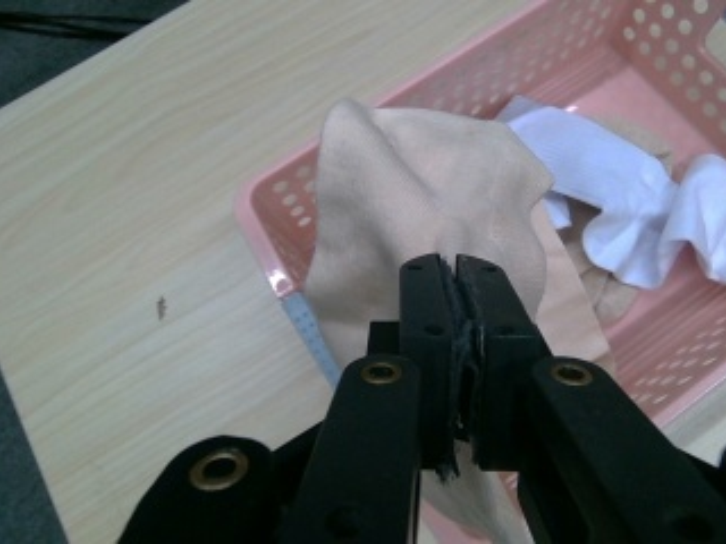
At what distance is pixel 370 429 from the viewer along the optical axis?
62 millimetres

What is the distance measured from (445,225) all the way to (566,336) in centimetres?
17.6

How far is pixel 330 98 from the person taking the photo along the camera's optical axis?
0.368 meters

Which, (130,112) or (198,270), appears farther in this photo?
(130,112)

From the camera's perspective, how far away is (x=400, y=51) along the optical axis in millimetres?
371

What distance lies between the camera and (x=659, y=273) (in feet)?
0.891

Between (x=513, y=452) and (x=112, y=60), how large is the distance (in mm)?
443

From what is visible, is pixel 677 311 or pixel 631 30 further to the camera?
pixel 631 30

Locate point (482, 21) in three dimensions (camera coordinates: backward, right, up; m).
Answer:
(-0.368, 0.092, 0.192)

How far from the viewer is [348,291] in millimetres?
162

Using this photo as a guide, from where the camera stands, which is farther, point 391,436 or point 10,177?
point 10,177

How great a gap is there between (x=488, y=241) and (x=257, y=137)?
0.874 feet

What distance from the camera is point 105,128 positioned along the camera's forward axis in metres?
0.389

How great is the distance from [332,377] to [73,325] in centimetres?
21.7

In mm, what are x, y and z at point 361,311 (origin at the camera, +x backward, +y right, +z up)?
(-164, 0, -13)

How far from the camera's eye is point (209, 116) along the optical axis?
0.378 meters

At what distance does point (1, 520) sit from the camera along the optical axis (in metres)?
0.967
